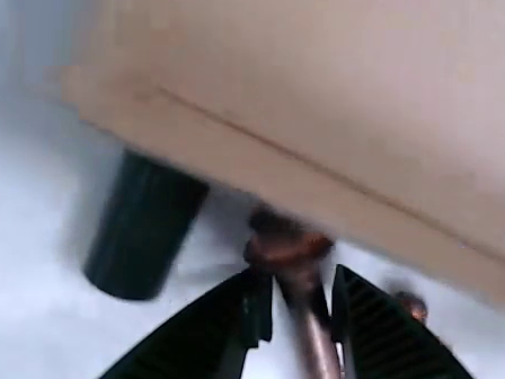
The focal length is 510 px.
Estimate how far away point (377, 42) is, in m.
0.105
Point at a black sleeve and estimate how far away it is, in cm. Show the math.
Pixel: (143, 227)
Edges: (100, 213), (179, 248)
Size in the image = √((179 − 100)² + (248 − 213)²) = 86 px
Real size ≈ 1.7 cm
Depth = focal length × real size ÷ size in the image = 510 × 1.7 ÷ 86 = 10.1 cm
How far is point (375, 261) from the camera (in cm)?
12.1
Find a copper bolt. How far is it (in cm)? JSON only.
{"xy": [317, 358], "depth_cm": 12.2}
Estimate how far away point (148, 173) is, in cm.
9.4
